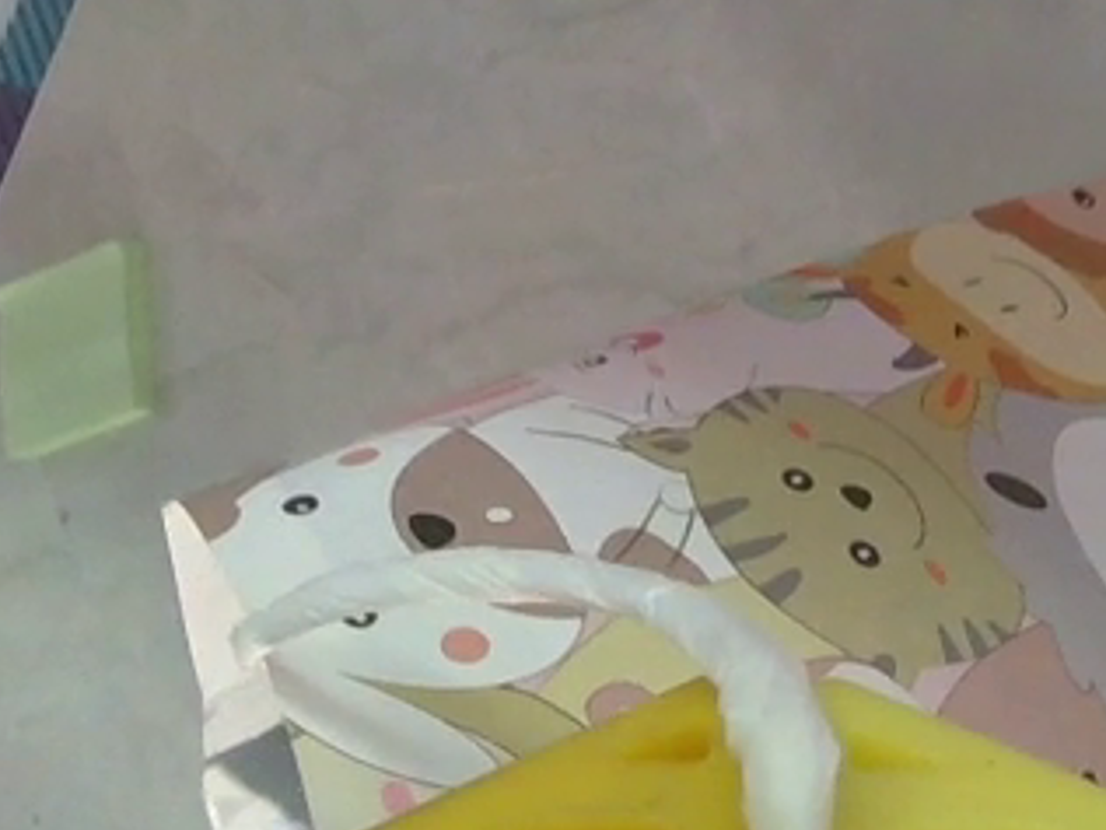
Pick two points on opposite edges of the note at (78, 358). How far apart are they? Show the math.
Real span ≈ 8.2 cm
Edge pixels: (74, 258), (83, 444)
Apparent span = √((83 − 74)² + (444 − 258)²) = 186 px
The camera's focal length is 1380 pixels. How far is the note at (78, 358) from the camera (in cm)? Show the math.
Depth = focal length × real span / apparent span = 1380 × 8.2 / 186 = 60.8 cm
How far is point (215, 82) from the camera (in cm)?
60.3
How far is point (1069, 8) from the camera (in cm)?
44.6
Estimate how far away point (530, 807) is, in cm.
7.2
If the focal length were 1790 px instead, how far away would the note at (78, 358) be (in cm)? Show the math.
Depth = focal length × real span / apparent span = 1790 × 8.2 / 186 = 78.9 cm
